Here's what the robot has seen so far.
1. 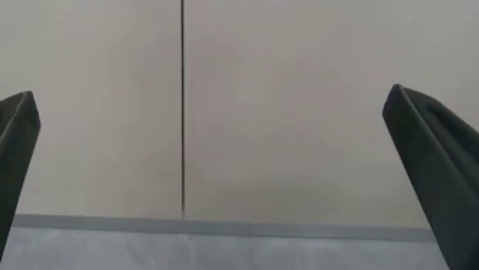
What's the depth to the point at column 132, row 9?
46.9 cm
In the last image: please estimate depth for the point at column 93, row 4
46.2 cm
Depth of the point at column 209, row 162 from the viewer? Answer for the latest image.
63.0 cm
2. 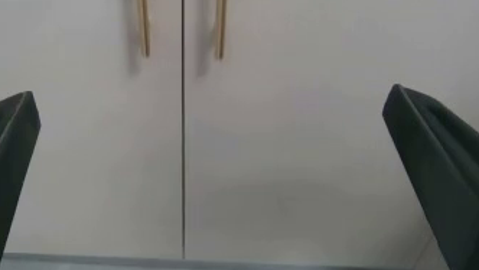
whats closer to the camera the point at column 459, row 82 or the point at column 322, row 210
the point at column 459, row 82
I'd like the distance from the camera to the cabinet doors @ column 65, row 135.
58.5 cm
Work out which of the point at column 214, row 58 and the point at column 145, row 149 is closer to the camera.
the point at column 214, row 58
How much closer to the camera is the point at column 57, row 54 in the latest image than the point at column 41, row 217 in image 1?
23.3 cm
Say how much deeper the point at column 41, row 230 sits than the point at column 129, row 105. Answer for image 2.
16.8 cm
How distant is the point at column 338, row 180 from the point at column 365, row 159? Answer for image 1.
4.9 cm
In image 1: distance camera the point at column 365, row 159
64.1 cm
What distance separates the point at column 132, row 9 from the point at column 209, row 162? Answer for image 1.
24.0 cm
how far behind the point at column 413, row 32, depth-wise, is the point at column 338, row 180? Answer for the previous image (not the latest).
15.7 cm
